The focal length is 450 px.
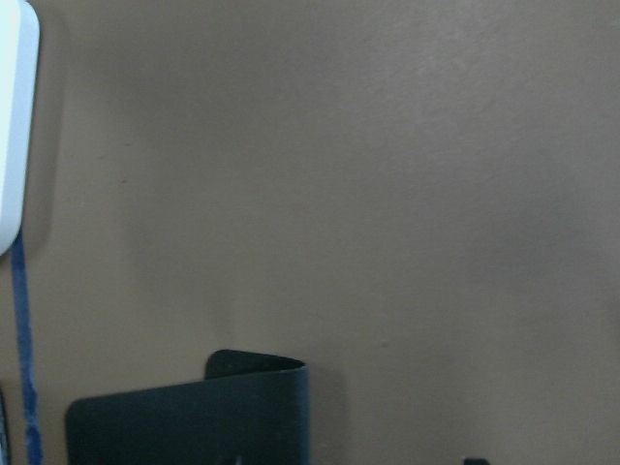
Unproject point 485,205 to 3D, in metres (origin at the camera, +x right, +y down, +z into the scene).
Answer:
(0.083, -0.012, 0.214)

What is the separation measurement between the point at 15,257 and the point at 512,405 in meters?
0.279

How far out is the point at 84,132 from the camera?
0.262m

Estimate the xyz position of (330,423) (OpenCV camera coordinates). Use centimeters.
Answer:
(1.0, 9.4, 21.7)

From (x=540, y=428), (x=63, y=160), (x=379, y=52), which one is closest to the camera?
(x=540, y=428)

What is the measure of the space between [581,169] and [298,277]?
0.469ft

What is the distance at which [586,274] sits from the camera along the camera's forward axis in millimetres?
202

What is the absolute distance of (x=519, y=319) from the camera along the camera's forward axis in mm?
205

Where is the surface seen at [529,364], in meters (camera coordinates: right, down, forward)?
(0.099, 0.061, 0.203)

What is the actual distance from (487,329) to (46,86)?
11.16 inches

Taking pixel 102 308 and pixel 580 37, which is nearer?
pixel 580 37

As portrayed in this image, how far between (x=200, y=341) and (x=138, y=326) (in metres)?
0.037

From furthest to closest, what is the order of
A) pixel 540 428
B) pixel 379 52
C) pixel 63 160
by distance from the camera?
pixel 63 160, pixel 379 52, pixel 540 428

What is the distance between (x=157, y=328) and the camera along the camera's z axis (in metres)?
0.241

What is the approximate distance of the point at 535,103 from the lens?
214 millimetres

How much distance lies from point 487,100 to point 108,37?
0.218 meters

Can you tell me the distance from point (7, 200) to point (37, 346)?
85 mm

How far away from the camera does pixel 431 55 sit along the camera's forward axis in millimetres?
226

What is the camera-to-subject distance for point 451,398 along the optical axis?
0.682 ft

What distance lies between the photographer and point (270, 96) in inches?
9.52

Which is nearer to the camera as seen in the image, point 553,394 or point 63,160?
point 553,394

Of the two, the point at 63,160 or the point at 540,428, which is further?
the point at 63,160

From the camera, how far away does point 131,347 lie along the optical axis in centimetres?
24.2
